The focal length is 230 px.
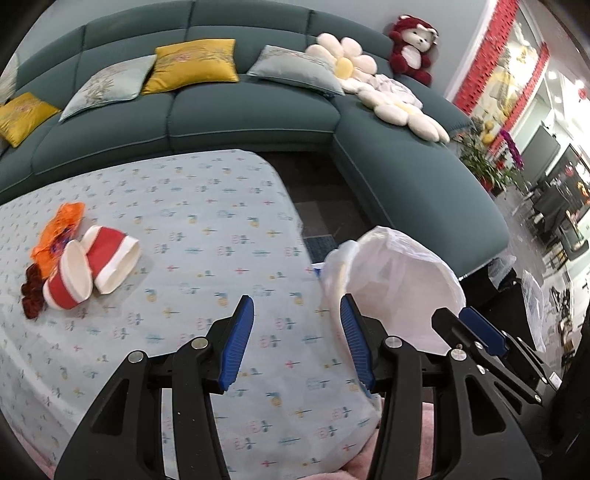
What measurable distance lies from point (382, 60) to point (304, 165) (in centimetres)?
107.7

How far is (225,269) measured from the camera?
0.293m

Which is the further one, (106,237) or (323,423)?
(106,237)

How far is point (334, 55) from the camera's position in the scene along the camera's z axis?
1.019 m

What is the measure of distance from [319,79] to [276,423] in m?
1.105

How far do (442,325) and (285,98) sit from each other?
92.9 cm

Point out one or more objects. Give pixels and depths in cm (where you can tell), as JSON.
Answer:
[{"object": "teal corner sofa", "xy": [257, 118], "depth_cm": 75.5}, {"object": "red plush toy", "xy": [411, 46]}, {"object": "orange wrapper", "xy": [61, 229]}, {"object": "light blue patterned tablecloth", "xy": [207, 206], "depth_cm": 34.8}]

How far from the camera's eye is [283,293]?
0.961 ft

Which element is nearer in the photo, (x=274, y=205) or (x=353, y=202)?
(x=274, y=205)

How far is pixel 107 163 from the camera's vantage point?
0.606 m

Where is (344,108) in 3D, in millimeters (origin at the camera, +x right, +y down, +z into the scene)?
(222, -599, 896)

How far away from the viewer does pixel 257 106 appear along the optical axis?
2.440 ft

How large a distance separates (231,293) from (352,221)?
0.850 metres

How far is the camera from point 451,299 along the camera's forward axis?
332mm

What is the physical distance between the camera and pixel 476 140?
4.102 feet

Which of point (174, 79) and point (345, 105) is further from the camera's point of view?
point (345, 105)

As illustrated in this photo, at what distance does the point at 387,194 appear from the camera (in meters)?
0.665

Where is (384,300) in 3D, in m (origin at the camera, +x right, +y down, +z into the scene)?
(0.197, 0.133, 0.465)
